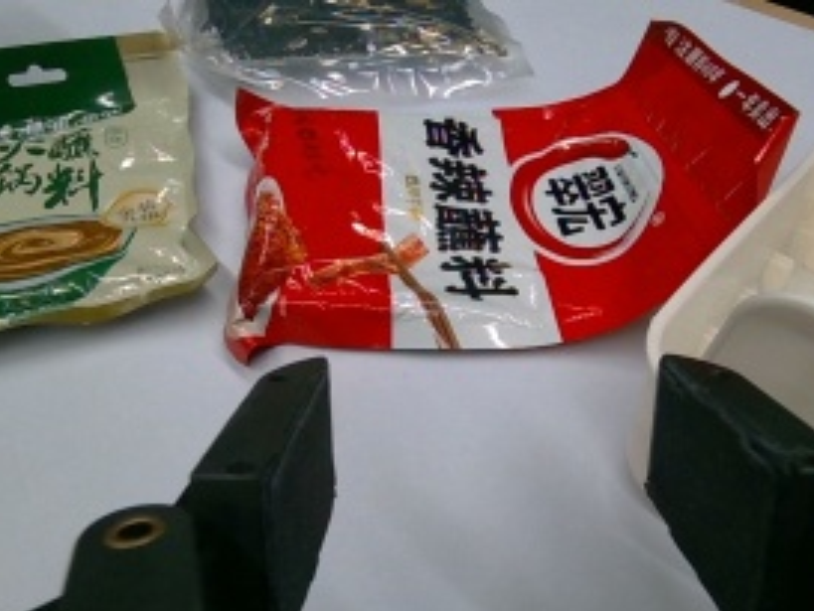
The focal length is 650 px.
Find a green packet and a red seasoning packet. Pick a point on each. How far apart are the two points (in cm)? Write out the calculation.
Green packet: pixel (31, 230), depth ≈ 25.0 cm
Red seasoning packet: pixel (496, 230), depth ≈ 26.1 cm
Gap across the image ≈ 18.1 cm
Depth gap = 26.1 - 25.0 = 1.1 cm
Distance = √(gap across the image² + depth gap²) = √(18.1² + 1.1²) = 18.1 cm
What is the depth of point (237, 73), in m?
0.321
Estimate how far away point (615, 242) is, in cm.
24.5
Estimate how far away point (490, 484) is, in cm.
19.3
